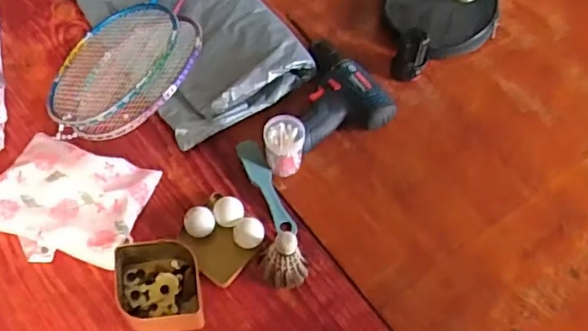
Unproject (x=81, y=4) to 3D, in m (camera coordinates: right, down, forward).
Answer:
(-0.350, -0.265, 0.962)

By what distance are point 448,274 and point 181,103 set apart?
0.43 m

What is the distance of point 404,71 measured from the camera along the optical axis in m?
0.89

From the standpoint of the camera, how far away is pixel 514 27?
3.140 feet

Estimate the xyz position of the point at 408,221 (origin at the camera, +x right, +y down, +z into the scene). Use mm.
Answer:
(151, 75, 804)

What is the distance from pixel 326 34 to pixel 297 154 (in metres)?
0.27

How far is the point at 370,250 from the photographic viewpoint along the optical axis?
30.27 inches

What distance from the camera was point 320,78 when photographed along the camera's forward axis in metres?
0.87

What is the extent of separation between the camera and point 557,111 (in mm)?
894

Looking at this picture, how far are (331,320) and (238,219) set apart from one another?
0.562 feet

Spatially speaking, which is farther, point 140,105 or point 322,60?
point 322,60

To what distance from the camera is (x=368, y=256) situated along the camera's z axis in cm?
76.4

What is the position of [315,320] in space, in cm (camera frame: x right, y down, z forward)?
(2.6, 19.0, 72.1)

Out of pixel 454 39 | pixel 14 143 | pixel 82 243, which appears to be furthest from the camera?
pixel 454 39

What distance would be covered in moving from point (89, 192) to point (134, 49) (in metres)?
0.25

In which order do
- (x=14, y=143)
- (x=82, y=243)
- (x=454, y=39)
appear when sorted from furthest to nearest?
(x=454, y=39), (x=14, y=143), (x=82, y=243)

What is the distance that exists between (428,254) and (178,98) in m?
0.40

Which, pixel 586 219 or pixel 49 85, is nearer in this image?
pixel 586 219

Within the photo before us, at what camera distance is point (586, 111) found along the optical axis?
89.5cm

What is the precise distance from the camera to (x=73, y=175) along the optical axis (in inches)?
30.21

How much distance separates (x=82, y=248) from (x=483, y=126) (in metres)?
0.57

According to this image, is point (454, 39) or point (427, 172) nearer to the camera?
point (427, 172)

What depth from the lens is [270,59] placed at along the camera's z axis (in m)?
0.85
